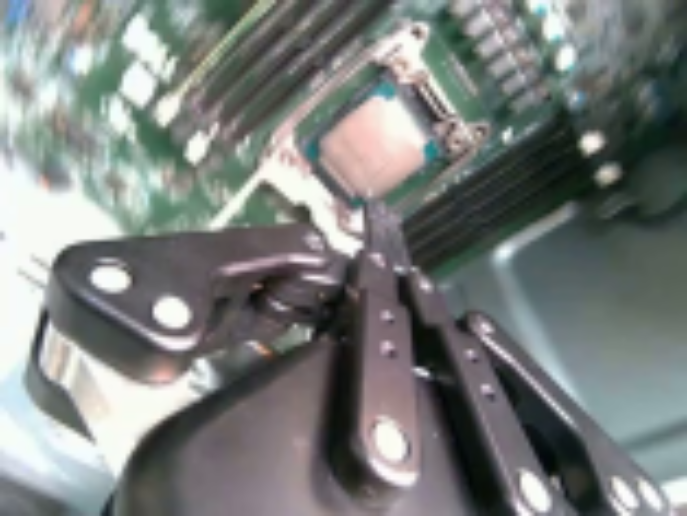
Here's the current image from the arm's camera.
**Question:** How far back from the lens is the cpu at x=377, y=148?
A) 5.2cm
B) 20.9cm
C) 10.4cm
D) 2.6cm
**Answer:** B

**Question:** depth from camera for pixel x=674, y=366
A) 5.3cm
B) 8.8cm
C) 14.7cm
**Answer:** C

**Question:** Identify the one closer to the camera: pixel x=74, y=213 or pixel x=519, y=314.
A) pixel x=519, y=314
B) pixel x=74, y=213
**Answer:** A

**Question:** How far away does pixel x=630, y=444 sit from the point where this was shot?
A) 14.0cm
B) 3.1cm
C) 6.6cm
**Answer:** A

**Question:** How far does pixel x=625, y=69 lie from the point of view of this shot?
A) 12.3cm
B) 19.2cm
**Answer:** B

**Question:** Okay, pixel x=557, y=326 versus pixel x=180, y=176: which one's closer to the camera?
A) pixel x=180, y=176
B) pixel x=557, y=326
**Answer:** B

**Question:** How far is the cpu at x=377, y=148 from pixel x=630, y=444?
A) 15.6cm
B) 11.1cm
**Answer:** A

